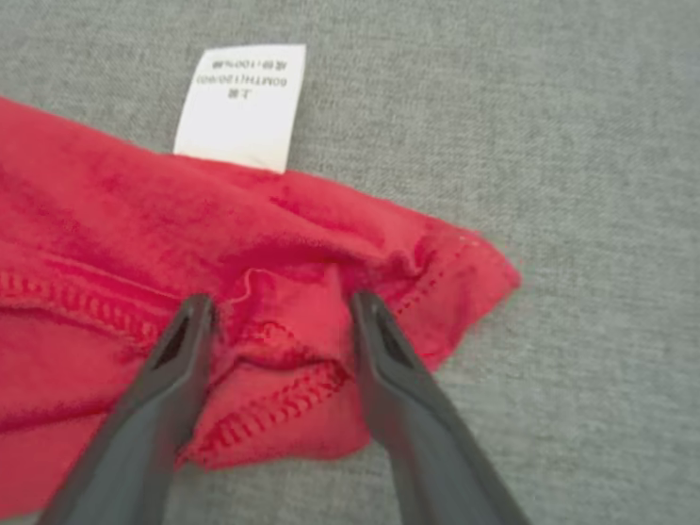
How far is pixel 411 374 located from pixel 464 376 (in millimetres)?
21

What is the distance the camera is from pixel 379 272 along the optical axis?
4.05 inches

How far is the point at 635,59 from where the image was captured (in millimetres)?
140

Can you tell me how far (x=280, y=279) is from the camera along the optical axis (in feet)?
0.331

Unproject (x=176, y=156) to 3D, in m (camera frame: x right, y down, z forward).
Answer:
(-0.039, -0.024, 0.101)

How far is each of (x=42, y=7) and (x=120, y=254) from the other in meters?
0.088

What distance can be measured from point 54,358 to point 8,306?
0.052ft

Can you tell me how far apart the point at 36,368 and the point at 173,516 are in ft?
0.132

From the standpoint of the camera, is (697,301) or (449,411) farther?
(697,301)

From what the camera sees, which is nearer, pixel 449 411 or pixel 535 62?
pixel 449 411

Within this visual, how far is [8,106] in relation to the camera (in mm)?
96

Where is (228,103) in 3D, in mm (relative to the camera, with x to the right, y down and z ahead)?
(-28, -37, 106)

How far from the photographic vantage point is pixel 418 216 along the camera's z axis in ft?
0.356

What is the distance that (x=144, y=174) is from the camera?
0.096 meters

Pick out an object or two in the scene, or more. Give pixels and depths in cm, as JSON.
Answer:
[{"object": "care label", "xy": [241, 105], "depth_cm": 10.6}]

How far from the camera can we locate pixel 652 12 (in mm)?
151

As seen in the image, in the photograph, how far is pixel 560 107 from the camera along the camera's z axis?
128mm

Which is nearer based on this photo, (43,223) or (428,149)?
(43,223)
